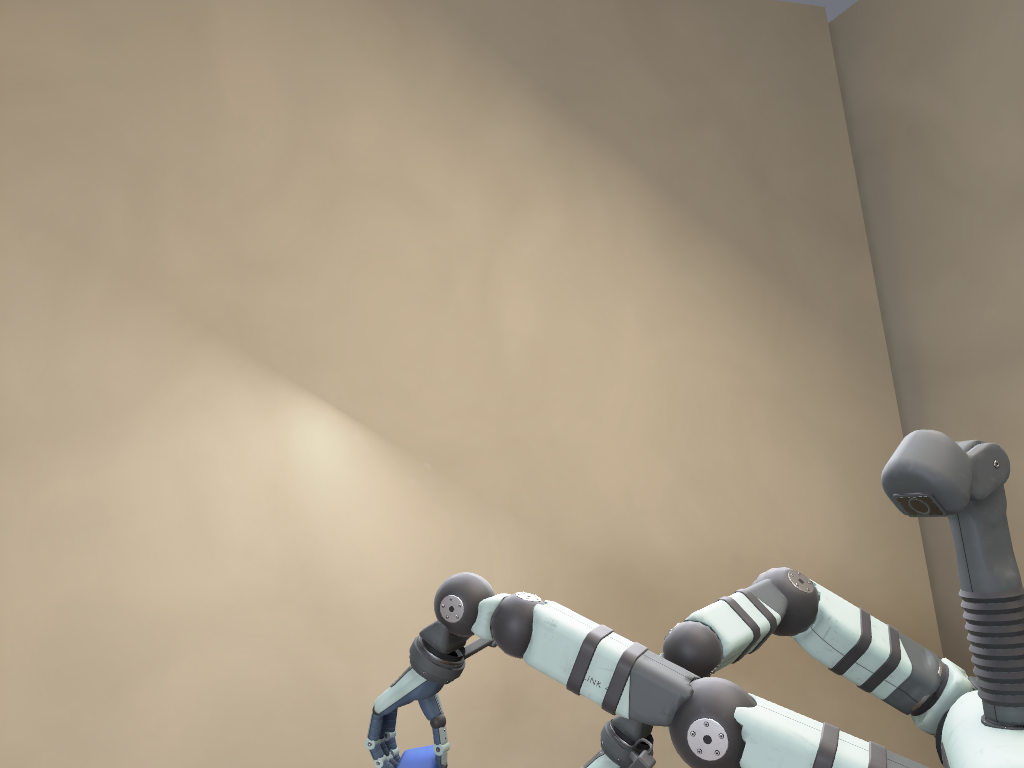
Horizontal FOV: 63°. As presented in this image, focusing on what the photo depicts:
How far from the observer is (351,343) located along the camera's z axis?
4.943 feet

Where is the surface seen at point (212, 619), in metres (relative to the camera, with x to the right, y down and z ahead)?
(-0.487, 0.383, 1.349)

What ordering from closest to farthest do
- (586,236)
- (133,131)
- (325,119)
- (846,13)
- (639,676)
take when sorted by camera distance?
(639,676) → (133,131) → (325,119) → (586,236) → (846,13)

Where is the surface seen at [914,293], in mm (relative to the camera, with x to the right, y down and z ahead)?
(972, -219, 2001)

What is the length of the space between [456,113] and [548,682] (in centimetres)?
112.0

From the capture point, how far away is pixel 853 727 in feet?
5.877

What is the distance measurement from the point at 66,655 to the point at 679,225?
4.636ft

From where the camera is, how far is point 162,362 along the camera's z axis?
138.1 cm

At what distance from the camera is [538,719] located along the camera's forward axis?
5.017ft

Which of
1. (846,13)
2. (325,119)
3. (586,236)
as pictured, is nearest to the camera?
(325,119)

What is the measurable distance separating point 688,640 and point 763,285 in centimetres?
112.9

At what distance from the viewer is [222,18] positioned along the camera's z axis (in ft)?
4.955

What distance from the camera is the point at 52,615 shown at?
4.152 ft

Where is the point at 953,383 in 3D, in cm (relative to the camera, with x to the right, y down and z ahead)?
(102.3, -0.1, 192.0)

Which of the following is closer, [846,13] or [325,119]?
[325,119]

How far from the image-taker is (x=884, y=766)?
0.736 metres

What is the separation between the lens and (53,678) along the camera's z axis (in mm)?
1253

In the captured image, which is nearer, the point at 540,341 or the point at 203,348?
the point at 203,348

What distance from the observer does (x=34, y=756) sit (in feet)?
4.032

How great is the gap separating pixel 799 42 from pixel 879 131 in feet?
0.975

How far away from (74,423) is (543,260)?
0.899m

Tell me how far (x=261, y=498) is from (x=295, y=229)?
0.484 meters

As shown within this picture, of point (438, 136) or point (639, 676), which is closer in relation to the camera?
point (639, 676)
